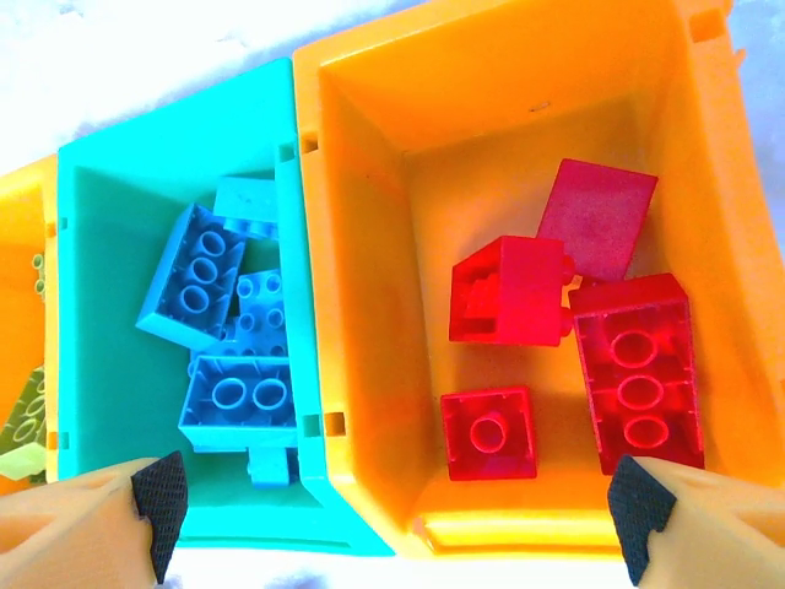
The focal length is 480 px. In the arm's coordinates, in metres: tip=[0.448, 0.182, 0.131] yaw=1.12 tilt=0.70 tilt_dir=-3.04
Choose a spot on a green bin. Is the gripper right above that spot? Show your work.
Green bin: pixel (98, 196)
Spot straight below the gripper: (496, 425)
Offset right in the image ≈ -0.161 m
Offset up in the image ≈ 0.096 m
Image right, in the arm's axes = (cos(yaw), sin(yaw)) = (cos(1.12), sin(1.12)) = (0.436, 0.900)
Image up, in the arm's axes = (-sin(yaw), cos(yaw)) = (-0.900, 0.436)
Move = offset right × image right + offset up × image up = -0.161 × (0.436, 0.900) + 0.096 × (-0.900, 0.436) = (-0.157, -0.103) m
Target = tip + move = (0.448, 0.182) + (-0.157, -0.103) = (0.291, 0.079) m
Distance to move = √((-0.157)² + (-0.103)²) = 0.188 m
Lined up (within 0.02 m)? 0.188 ≥ 0.02, so no
